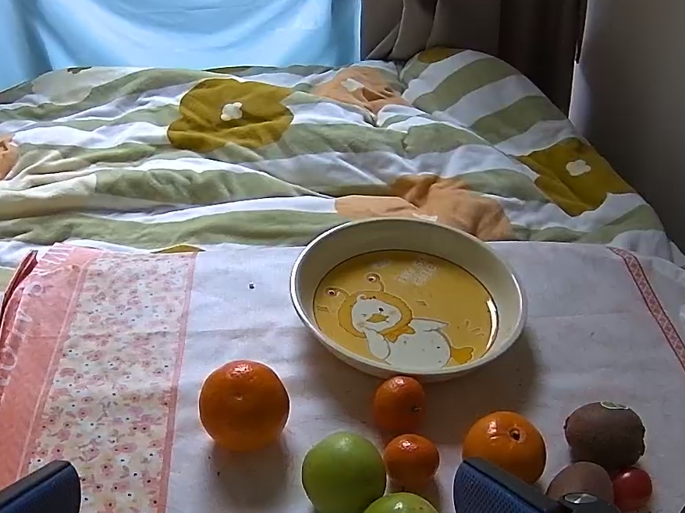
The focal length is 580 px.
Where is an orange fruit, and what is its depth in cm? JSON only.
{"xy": [243, 402], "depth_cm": 38.0}
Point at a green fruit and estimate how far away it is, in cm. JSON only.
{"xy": [342, 468], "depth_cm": 34.3}
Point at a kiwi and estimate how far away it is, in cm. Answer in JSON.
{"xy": [602, 433], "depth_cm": 35.8}
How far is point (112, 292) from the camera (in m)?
0.54
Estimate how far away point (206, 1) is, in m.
1.46
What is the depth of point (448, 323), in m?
0.48
